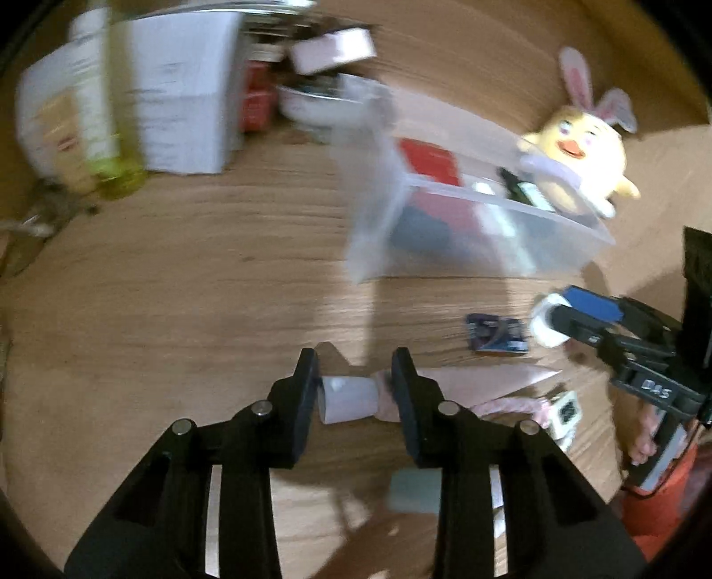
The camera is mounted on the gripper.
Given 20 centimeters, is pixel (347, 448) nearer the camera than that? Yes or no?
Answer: yes
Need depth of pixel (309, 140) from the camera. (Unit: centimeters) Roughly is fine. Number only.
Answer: 24
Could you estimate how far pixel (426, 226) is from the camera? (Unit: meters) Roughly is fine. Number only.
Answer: 0.13
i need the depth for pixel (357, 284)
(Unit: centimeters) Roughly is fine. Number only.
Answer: 16
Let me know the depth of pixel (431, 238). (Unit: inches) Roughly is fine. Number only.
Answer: 5
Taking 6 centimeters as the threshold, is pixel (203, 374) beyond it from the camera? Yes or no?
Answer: yes
